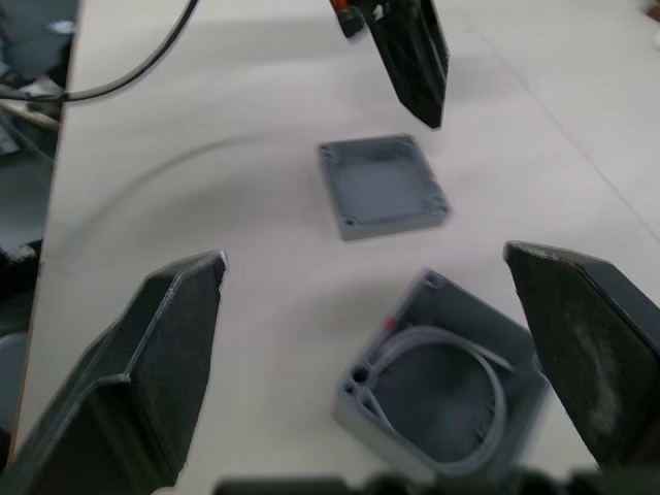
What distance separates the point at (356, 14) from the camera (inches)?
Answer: 8.5 inches.
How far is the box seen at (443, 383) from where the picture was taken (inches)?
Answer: 7.7 inches.
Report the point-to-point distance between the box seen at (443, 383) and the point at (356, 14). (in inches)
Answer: 7.7 inches.
